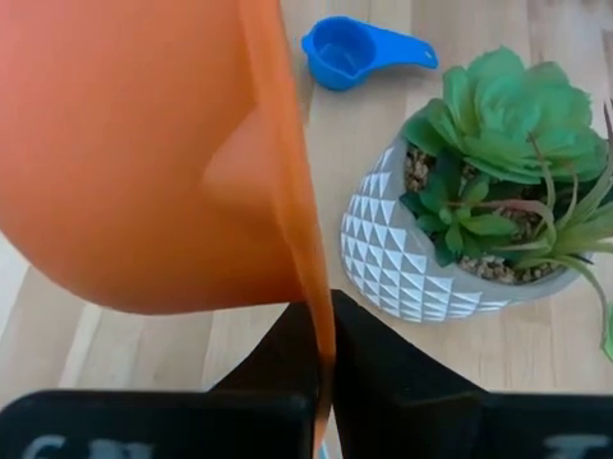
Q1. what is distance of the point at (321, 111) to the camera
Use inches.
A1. 15.5

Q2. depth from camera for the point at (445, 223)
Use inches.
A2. 8.9

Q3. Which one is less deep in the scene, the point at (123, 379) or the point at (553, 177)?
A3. point at (553, 177)

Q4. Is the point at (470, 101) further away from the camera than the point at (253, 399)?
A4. yep

